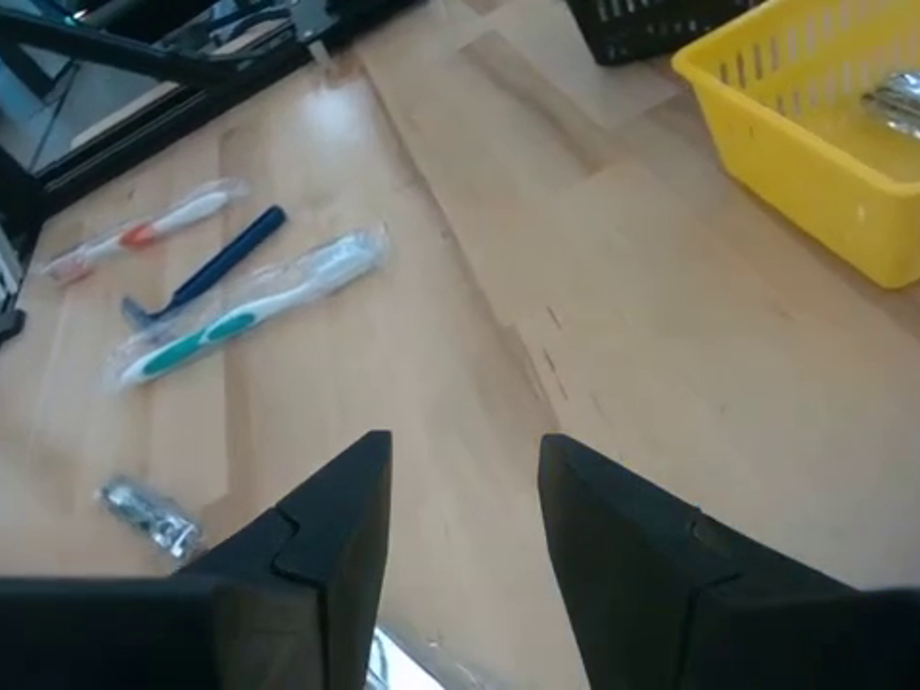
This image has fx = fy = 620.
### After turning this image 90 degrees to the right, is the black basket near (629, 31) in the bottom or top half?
bottom

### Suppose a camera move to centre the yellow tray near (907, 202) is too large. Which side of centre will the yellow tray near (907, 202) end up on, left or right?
left

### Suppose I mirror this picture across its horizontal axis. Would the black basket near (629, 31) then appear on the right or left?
right

